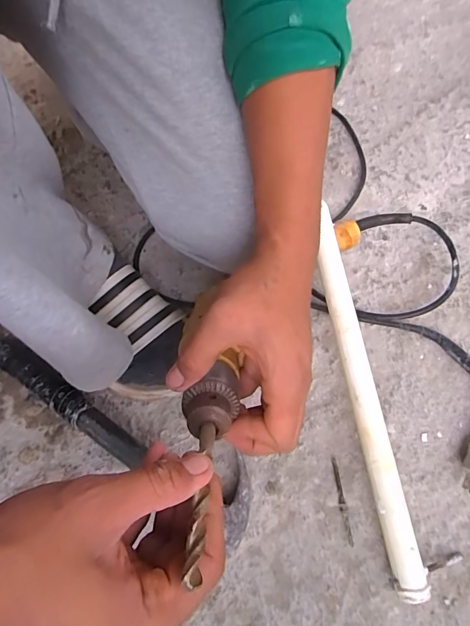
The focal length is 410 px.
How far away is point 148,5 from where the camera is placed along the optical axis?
0.283 m

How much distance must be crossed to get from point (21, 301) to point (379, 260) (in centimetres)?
39.9

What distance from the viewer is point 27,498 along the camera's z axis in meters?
0.182

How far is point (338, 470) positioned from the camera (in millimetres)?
397

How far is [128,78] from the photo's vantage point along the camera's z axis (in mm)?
302

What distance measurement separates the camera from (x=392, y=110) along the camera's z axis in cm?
60.0

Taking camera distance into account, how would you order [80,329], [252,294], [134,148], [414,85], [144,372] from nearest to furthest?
[252,294] → [80,329] → [134,148] → [144,372] → [414,85]

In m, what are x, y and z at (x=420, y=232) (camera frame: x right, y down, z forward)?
(0.233, -0.101, 0.510)

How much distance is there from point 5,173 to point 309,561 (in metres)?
0.407

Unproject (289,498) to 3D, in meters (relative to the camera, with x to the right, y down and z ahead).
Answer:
(0.052, 0.178, 0.389)

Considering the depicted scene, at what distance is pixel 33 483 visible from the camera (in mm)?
419

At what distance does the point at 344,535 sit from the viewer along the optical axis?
0.370m

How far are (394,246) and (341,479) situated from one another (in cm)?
28.5

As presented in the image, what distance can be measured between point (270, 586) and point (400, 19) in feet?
2.769

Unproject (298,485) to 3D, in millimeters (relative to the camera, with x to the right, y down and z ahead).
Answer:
(61, 167, 393)

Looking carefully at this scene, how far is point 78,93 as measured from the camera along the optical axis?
34.5cm

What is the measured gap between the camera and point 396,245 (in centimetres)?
50.5

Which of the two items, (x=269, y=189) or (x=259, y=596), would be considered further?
(x=259, y=596)

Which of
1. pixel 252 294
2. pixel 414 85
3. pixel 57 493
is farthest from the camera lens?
pixel 414 85

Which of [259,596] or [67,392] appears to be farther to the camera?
[67,392]

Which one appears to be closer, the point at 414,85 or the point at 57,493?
the point at 57,493

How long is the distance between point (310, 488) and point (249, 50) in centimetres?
37.5

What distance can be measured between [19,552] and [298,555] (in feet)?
0.923
